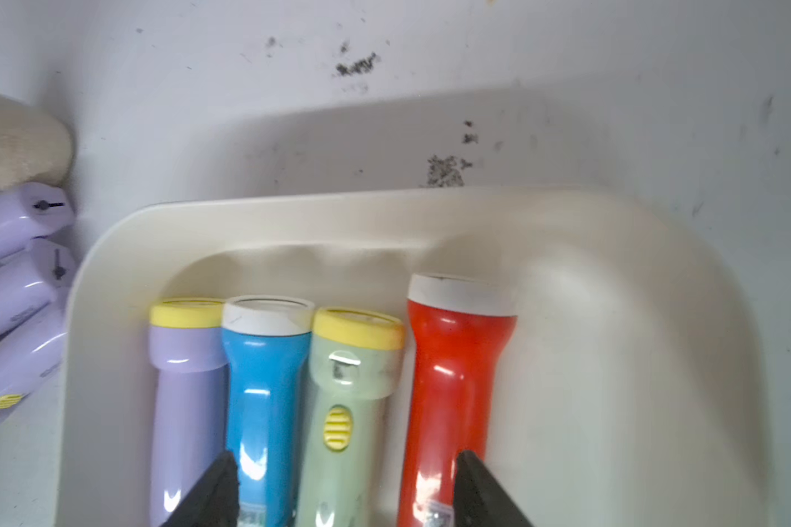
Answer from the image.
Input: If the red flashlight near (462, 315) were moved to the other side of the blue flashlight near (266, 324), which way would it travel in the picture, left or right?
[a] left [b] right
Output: a
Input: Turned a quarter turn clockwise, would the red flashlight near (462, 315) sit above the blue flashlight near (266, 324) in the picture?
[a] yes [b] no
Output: b
